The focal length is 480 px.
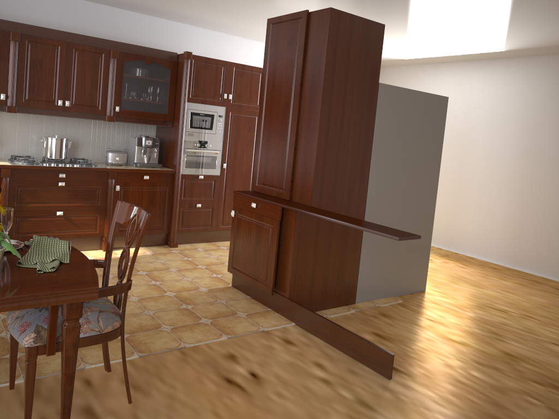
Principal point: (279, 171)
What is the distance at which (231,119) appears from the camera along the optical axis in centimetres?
540

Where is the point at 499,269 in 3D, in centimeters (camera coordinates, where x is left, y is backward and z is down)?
(-249, -547, 112)

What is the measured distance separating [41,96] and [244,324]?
2.77 m

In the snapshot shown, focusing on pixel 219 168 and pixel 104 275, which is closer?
pixel 104 275

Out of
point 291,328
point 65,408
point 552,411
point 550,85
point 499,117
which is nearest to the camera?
point 65,408

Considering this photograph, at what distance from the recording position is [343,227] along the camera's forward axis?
12.0ft

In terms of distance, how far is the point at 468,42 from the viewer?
16.8 feet

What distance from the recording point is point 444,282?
4.74 metres

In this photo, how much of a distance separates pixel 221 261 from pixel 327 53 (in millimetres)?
2355

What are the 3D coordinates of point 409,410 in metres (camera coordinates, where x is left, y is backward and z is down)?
(-0.64, -2.38, 1.18)

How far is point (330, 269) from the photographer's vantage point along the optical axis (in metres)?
3.62

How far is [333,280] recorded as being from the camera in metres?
3.65

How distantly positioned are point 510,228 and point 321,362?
3813 mm

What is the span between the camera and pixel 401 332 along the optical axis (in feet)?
11.0

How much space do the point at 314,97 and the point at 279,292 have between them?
1427 millimetres

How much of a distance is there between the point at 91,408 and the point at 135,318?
1.01 metres

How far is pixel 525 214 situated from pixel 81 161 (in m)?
4.84

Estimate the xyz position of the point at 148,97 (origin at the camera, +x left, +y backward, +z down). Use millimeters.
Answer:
(1337, -4915, -749)

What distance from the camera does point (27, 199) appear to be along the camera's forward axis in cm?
424

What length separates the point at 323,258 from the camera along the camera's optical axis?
3566 millimetres

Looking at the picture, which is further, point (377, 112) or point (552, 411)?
point (377, 112)

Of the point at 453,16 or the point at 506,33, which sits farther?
the point at 506,33

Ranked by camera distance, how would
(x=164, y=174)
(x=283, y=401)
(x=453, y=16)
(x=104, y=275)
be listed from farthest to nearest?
(x=164, y=174) → (x=453, y=16) → (x=283, y=401) → (x=104, y=275)
